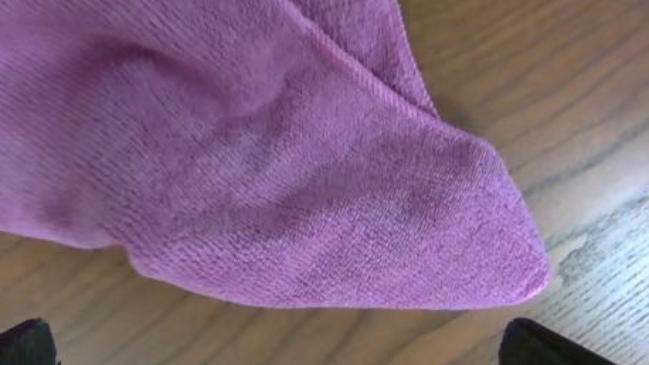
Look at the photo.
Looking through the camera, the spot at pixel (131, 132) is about 13.7 centimeters away.
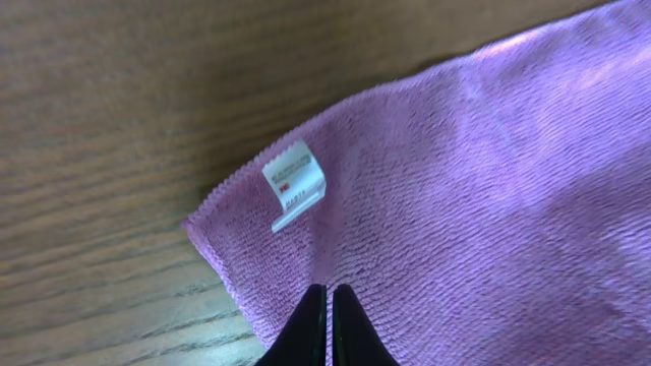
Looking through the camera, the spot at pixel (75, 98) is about 12.0 centimeters away.
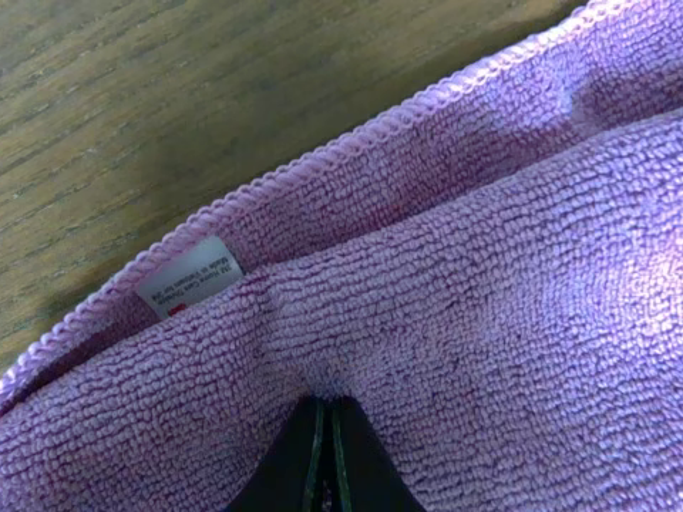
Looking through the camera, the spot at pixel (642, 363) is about 8.8 centimeters away.
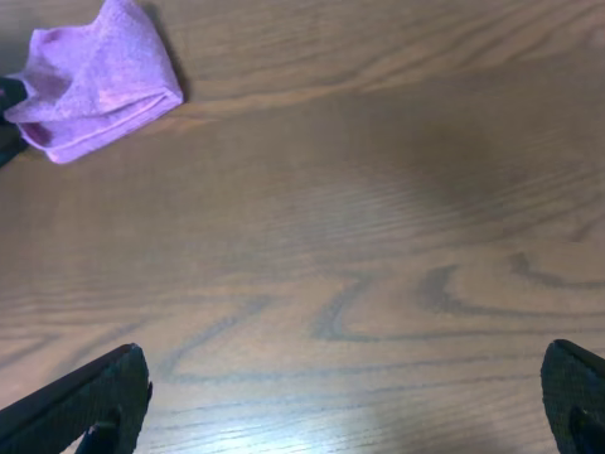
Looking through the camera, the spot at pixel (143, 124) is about 41.4 centimeters away.
